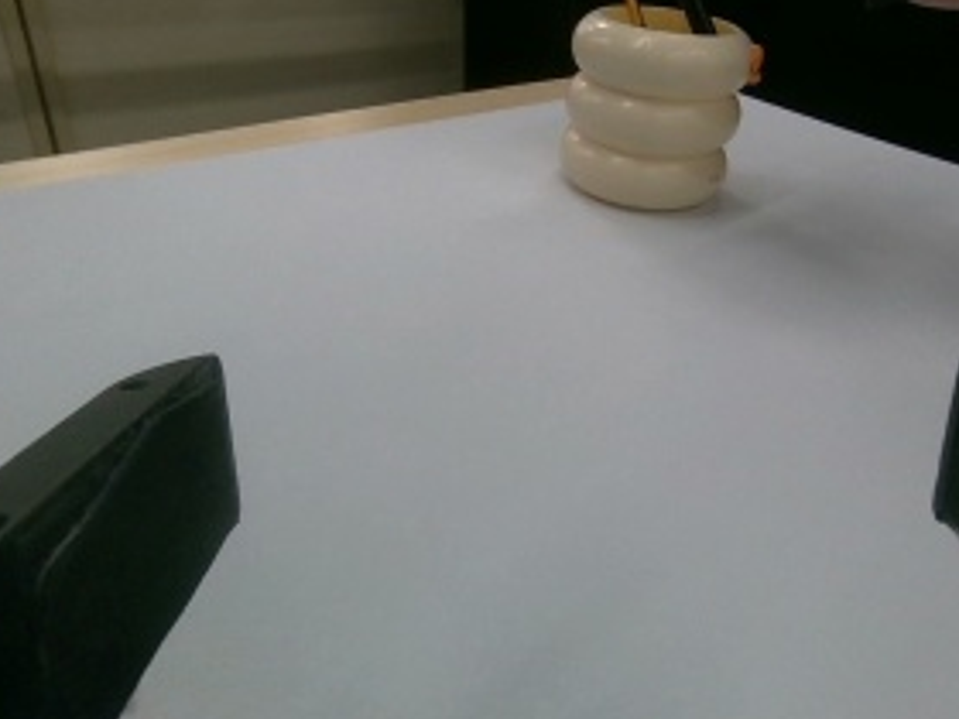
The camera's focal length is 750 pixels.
I'm curious how wide the cup is.
0.10 m

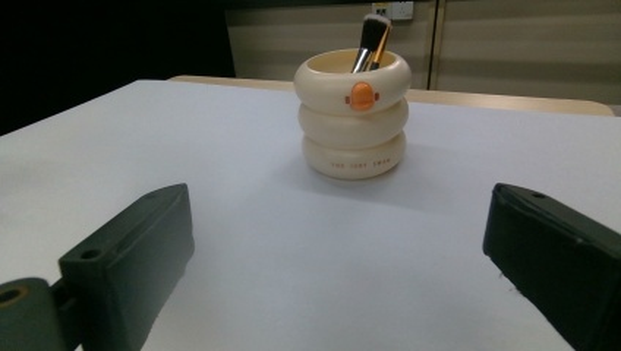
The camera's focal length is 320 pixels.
I'm curious how wide the cream holder is.
0.10 m

